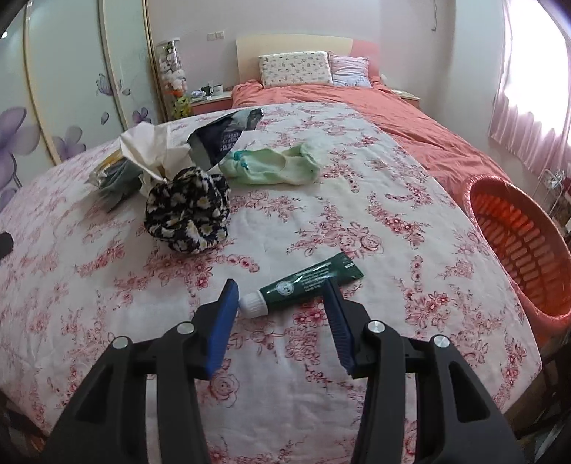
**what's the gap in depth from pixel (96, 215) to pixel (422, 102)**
2065 mm

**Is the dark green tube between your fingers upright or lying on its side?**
Lying on its side

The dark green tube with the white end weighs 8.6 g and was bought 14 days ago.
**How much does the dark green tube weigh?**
8.6 g

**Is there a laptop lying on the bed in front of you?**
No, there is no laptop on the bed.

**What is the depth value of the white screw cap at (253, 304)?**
122 mm

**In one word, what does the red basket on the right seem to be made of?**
Plastic

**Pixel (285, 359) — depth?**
111 mm

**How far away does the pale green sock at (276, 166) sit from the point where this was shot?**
242 mm

